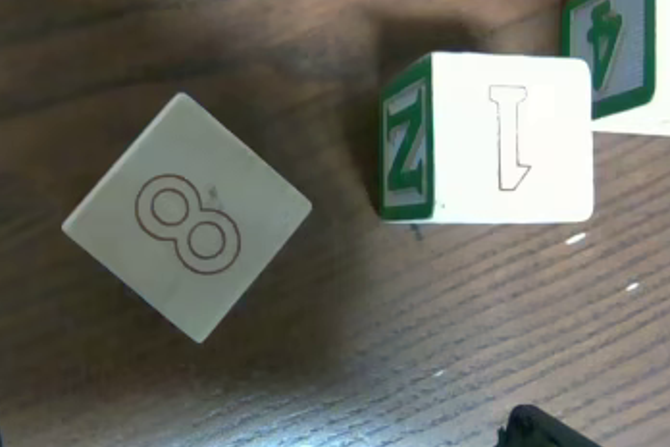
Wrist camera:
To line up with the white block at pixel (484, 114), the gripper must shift right.
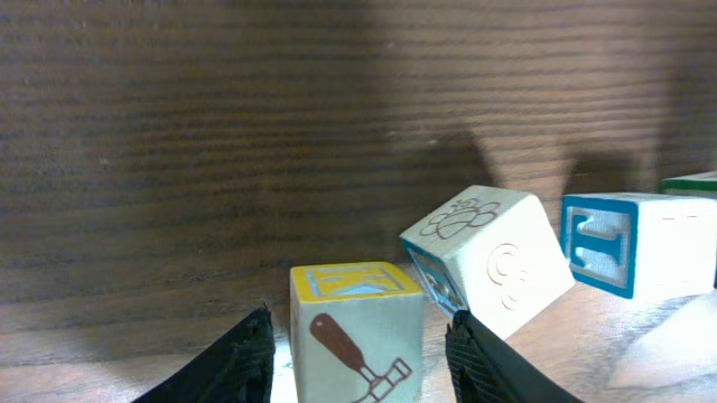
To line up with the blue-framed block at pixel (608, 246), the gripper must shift right.
